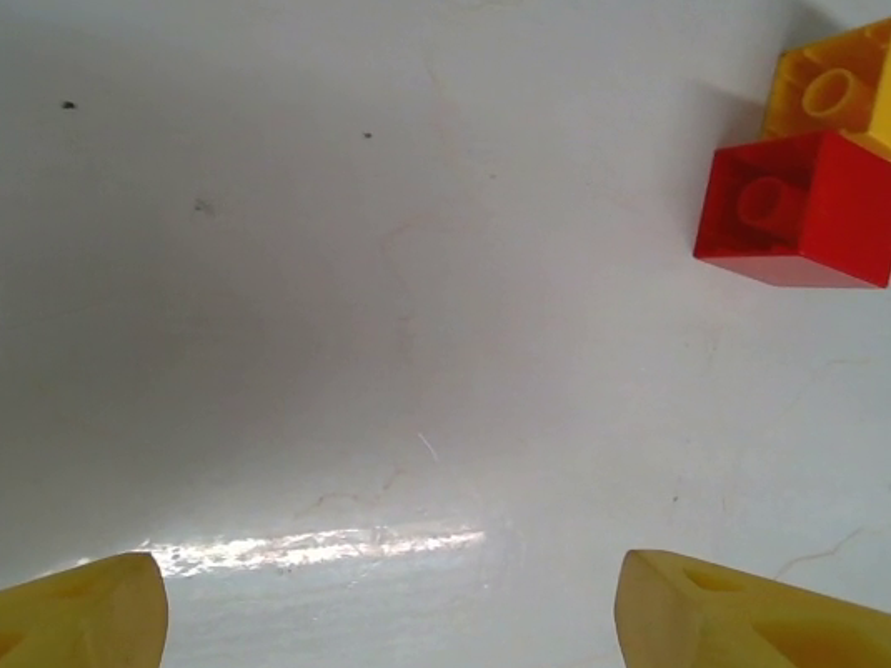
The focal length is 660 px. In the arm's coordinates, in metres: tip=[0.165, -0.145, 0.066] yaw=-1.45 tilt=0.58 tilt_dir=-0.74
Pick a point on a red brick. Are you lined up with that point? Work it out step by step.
Red brick: pixel (803, 212)
Going straight down, the gripper lands at: (280, 486)
Offset right in the image ~ 0.127 m
Offset up in the image ~ 0.059 m
Image right, in the arm's axes = (cos(yaw), sin(yaw)) = (cos(-1.45), sin(-1.45)) = (0.121, -0.993)
Image up, in the arm's axes = (-sin(yaw), cos(yaw)) = (0.993, 0.121)
Move = offset right * image right + offset up * image up = 0.127 * (0.121, -0.993) + 0.059 * (0.993, 0.121) = (0.074, -0.119) m
Target = tip + move = (0.165, -0.145) + (0.074, -0.119) = (0.239, -0.264) m
Distance to move = sqrt(0.074**2 + (-0.119)**2) = 0.140 m
Lined up (within 0.02 m)? 0.140 >= 0.02, so no
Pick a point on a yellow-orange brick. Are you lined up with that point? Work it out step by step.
Yellow-orange brick: pixel (846, 92)
Going straight down, the gripper lands at: (280, 486)
Offset right in the image ~ 0.153 m
Offset up in the image ~ 0.092 m
Image right, in the arm's axes = (cos(yaw), sin(yaw)) = (cos(-1.45), sin(-1.45)) = (0.121, -0.993)
Image up, in the arm's axes = (-sin(yaw), cos(yaw)) = (0.993, 0.121)
Move = offset right * image right + offset up * image up = 0.153 * (0.121, -0.993) + 0.092 * (0.993, 0.121) = (0.110, -0.141) m
Target = tip + move = (0.165, -0.145) + (0.110, -0.141) = (0.275, -0.286) m
Distance to move = sqrt(0.110**2 + (-0.141)**2) = 0.179 m
Lined up (within 0.02 m)? 0.179 >= 0.02, so no
